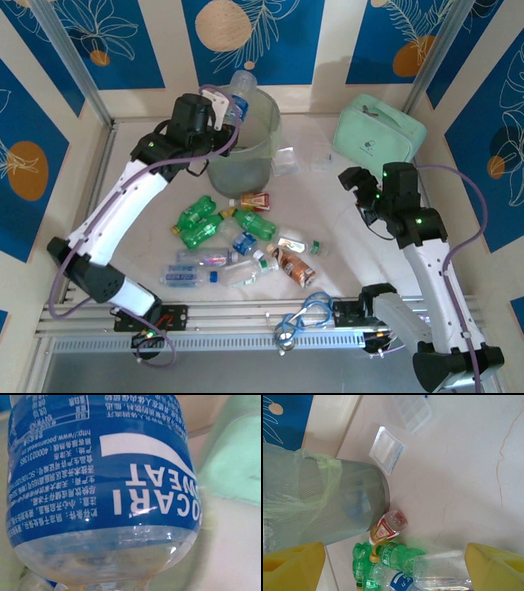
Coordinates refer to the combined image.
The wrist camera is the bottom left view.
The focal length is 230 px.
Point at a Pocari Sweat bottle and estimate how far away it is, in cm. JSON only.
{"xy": [98, 491], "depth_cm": 6.0}
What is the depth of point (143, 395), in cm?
6.9
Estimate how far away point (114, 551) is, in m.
0.062
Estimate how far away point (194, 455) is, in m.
0.642
